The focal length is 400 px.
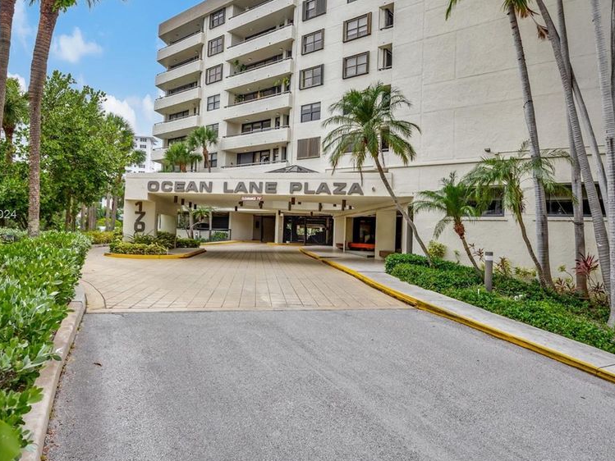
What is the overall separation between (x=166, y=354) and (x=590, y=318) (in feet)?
29.1

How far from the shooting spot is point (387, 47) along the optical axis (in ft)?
73.9

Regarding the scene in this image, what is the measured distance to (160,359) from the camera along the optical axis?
15.7ft

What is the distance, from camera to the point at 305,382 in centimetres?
440

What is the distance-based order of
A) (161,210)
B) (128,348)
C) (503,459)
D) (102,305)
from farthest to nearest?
(161,210) → (102,305) → (128,348) → (503,459)

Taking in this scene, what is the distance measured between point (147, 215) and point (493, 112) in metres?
15.2

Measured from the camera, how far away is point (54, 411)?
11.2 ft

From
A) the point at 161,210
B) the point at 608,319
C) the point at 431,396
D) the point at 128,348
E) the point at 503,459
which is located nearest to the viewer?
the point at 503,459

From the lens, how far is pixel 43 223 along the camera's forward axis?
62.5 ft

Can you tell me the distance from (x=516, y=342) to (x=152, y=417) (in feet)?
18.6

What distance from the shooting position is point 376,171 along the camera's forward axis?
16.3 m

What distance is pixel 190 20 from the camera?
3337 cm

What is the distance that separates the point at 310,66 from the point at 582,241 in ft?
64.9

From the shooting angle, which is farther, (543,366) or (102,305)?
(102,305)

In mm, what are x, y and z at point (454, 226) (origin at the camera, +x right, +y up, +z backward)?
(4397, 139, -12378)

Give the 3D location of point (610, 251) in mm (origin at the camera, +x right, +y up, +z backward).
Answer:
(5616, -370, -7832)

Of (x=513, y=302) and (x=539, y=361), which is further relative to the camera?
(x=513, y=302)

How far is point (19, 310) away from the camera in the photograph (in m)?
3.12

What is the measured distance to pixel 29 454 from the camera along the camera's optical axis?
2.39 metres

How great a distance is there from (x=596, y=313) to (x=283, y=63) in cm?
2340

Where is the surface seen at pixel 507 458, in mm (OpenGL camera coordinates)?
(1528, -1760, -3259)

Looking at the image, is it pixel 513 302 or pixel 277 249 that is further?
pixel 277 249

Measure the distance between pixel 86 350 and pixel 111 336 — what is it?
1.99 feet
